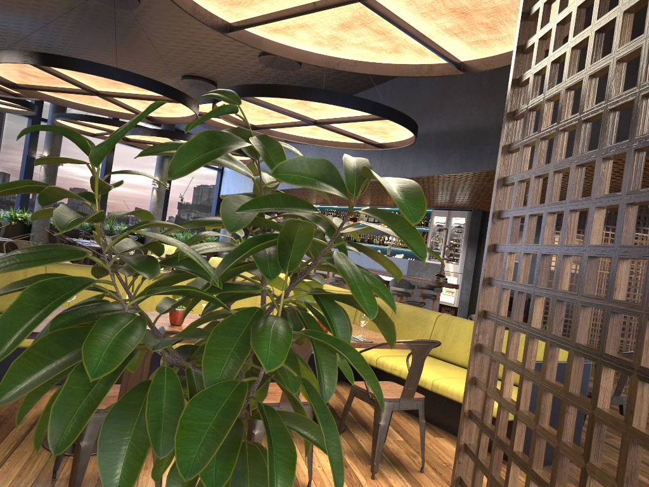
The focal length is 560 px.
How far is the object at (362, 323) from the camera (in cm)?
442.0
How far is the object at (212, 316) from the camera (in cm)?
422.4
